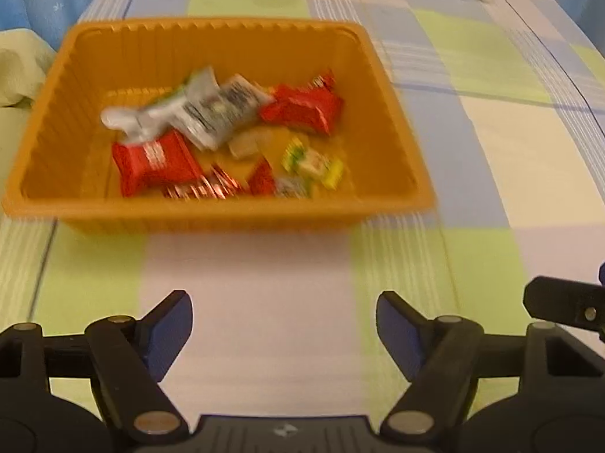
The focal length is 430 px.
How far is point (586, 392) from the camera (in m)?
0.058
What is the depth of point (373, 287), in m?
0.298
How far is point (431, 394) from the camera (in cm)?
6.7
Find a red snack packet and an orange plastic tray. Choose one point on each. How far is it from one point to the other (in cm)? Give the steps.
Red snack packet: pixel (158, 163), depth: about 30.7 cm
Orange plastic tray: pixel (64, 176), depth: about 29.3 cm
Difference across the image: about 7.2 cm
Depth difference = 30.7 - 29.3 = 1.4 cm
Straight-line distance = sqrt(difference across the image^2 + depth difference^2) = sqrt(7.2^2 + 1.4^2) = 7.3 cm
